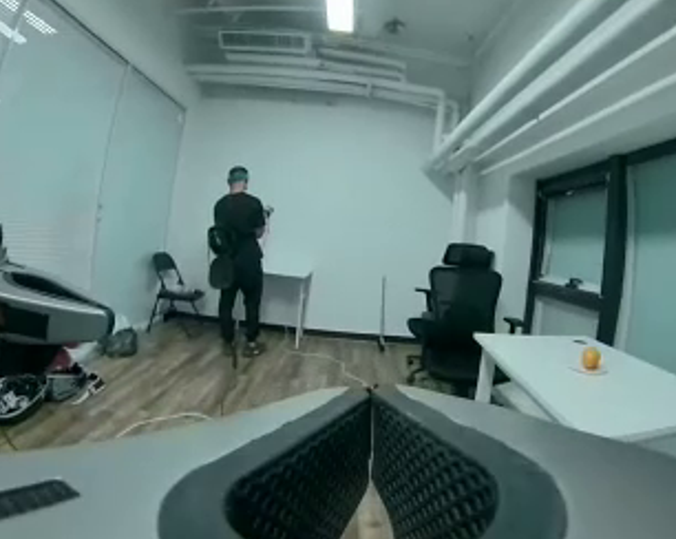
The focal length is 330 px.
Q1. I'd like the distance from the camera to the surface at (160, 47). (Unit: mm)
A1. 2582 millimetres

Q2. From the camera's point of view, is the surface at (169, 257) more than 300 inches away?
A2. no

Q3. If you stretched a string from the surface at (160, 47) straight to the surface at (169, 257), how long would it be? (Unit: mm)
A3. 2132 millimetres

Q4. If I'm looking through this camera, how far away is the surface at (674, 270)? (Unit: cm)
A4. 121.7 centimetres

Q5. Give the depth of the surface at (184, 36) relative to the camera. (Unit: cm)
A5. 289.7 centimetres

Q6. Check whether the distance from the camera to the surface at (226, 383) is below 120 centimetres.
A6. no

